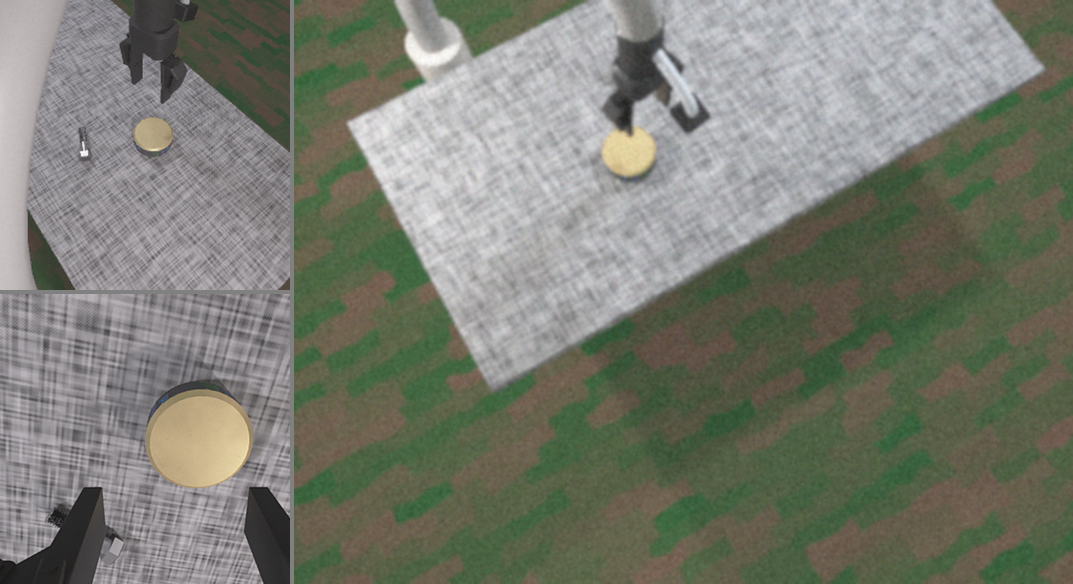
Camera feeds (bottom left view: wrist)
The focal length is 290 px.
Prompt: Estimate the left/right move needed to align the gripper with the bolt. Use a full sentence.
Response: The lateral shift required before the jaws line up with the bolt is 5.9 centimeters to the left.

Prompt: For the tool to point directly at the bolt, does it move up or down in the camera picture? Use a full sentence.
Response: As shown by the wrist cam, the gripper reaches the bolt in aim by moving down.

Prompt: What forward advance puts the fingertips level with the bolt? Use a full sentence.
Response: Along where the gripper points, the separation between its tips and the bolt is 12.5 centimeters.

